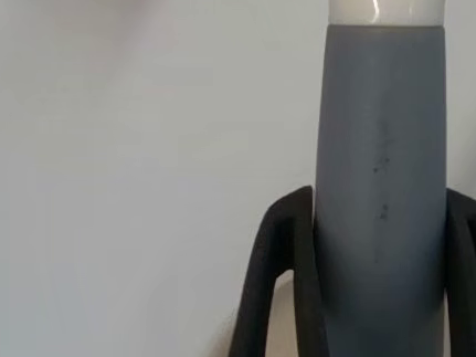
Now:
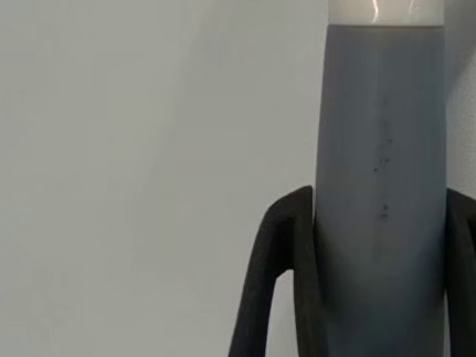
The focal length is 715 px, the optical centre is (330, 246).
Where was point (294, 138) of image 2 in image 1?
[66, 245]
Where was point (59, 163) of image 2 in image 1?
out of view
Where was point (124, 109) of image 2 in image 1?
out of view
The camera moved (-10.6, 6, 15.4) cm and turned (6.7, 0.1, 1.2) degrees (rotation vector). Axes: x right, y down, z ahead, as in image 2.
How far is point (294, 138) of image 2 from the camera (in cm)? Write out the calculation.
Same point in image 1: (66, 245)
Lens distortion: small
With the camera's turn undone = (66, 245) rotated by (-6.7, -0.1, -1.2) degrees = (64, 335)
Parallax in x = 64 - 294 = -230 px
Pixels from centre = 64 - 330 = -266 px
Depth = (focal length * move right - pixels from centre * move ahead) / parallax = (715 * (-10.6) - (-266) * 15.4) / (-230) = (-7579 - (-4096.4)) / (-230) = -3482.6 / (-230) = 15.1 cm
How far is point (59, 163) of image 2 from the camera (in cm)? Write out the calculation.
Same point in image 1: out of view, so can't triangulate
Depth: about 17.3 cm
